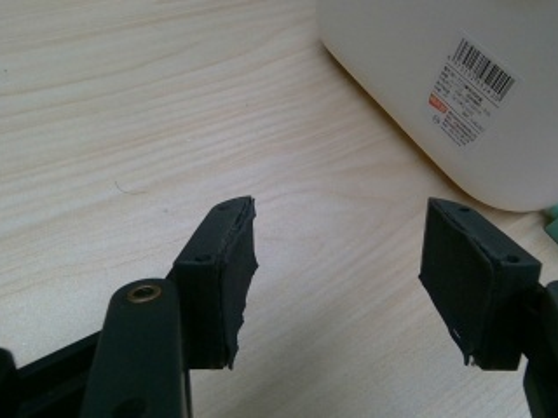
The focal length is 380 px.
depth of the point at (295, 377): 12.5 centimeters.
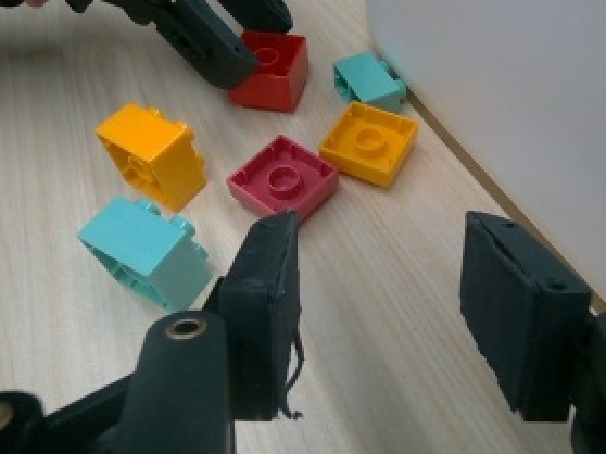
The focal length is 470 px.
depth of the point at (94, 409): 6.5 centimeters.
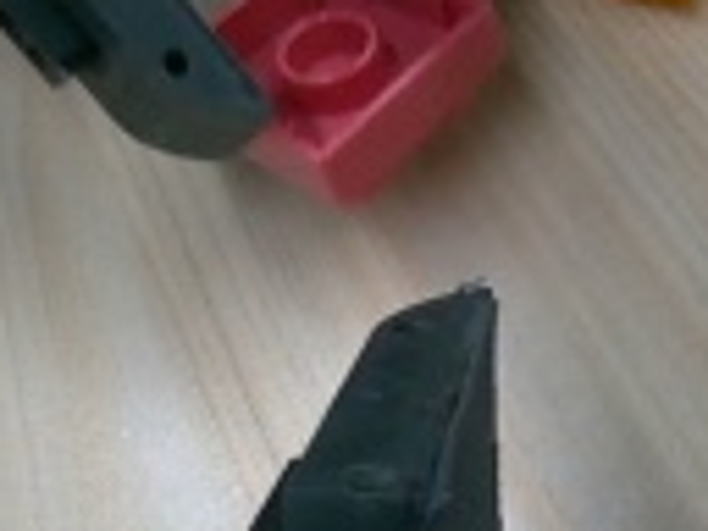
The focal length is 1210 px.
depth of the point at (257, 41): 17.3 centimeters.
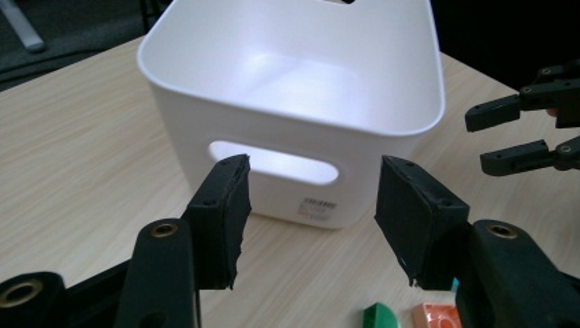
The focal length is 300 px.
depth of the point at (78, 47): 139.6 centimeters.
